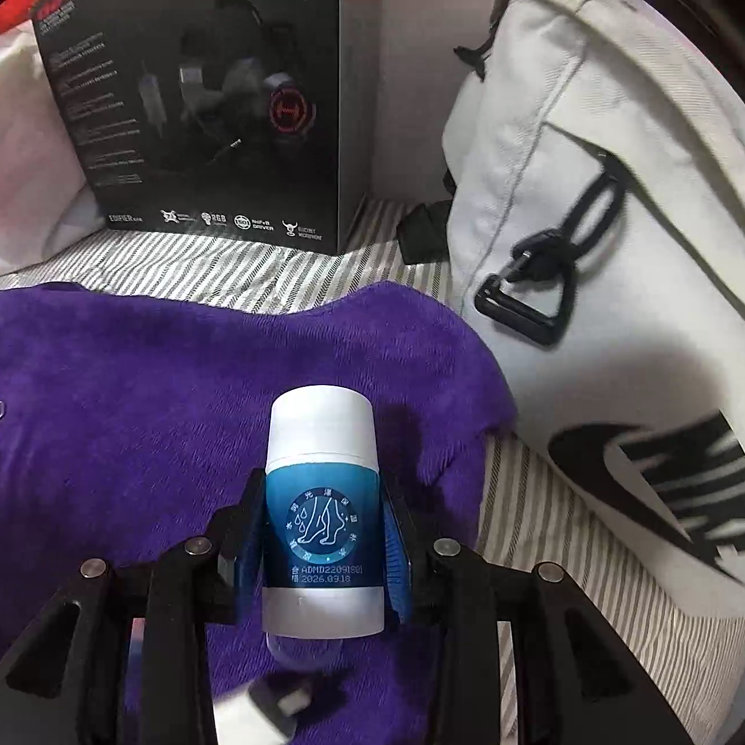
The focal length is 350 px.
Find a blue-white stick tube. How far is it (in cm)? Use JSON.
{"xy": [323, 536], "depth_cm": 8.7}
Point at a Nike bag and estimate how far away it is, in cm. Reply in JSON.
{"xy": [594, 273], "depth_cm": 7.7}
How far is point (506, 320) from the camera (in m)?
0.10
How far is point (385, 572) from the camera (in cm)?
9.3
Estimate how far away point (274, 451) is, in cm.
10.5
